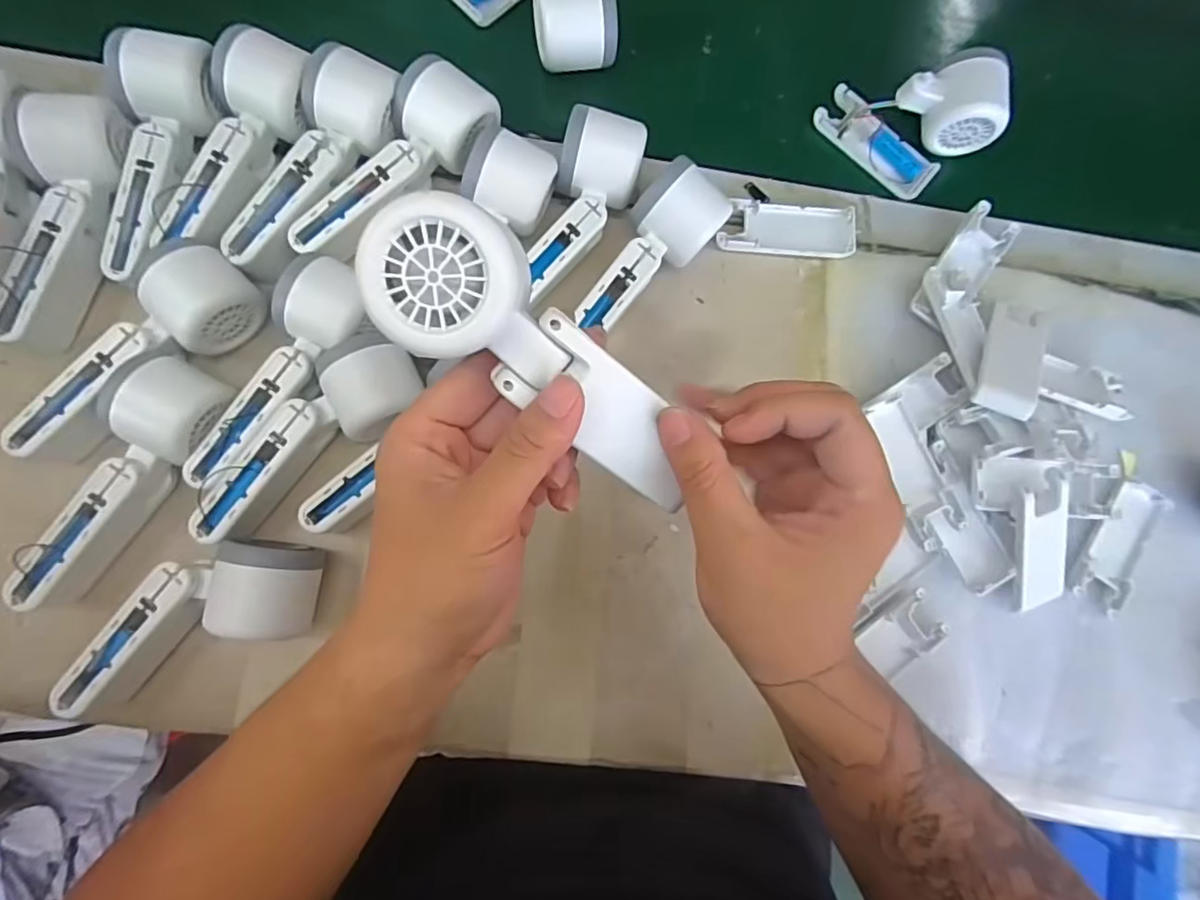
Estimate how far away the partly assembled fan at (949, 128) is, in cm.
45.2
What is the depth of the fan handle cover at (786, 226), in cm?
45.1
